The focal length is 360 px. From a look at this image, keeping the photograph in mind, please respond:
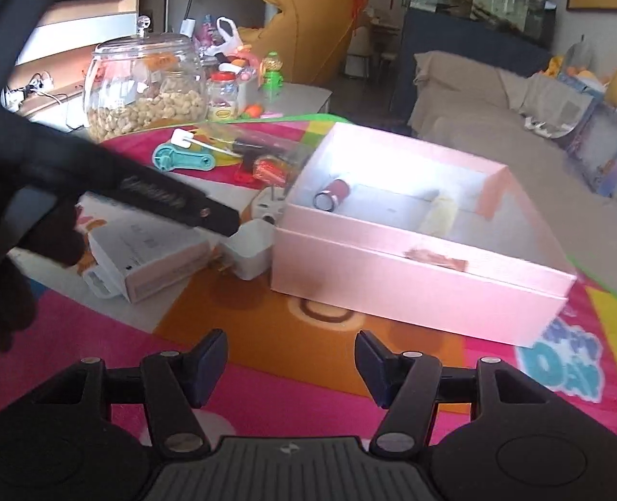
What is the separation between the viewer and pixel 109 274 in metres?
0.227

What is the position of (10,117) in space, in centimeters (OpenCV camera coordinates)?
(-10.4, -4.8, 8.7)

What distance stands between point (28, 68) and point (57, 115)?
1.469 feet

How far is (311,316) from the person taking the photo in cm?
23.4

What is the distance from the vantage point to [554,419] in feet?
0.177

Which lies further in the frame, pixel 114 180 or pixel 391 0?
pixel 391 0

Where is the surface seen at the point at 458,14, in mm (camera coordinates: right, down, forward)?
(1009, -1547, 1836)

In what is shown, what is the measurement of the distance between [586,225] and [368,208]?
588 mm

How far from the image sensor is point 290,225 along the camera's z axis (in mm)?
215

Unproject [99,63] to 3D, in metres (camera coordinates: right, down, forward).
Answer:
(-0.406, -0.372, 0.549)

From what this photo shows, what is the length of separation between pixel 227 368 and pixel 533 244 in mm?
249

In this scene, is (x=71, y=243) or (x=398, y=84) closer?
(x=71, y=243)

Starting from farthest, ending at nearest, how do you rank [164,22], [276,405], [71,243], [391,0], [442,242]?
[391,0], [164,22], [442,242], [276,405], [71,243]

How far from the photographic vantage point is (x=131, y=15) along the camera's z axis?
203.2 cm

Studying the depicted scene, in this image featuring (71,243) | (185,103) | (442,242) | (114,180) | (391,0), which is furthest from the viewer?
(391,0)

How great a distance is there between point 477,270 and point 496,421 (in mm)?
161

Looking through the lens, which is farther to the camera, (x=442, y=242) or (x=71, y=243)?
(x=442, y=242)

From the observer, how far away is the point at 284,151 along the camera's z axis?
0.375 metres

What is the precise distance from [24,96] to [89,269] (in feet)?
8.020

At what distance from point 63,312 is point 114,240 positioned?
6.5cm

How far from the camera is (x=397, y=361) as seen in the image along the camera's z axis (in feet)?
0.327

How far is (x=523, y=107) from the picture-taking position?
1627 mm

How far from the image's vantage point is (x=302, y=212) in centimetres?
20.8
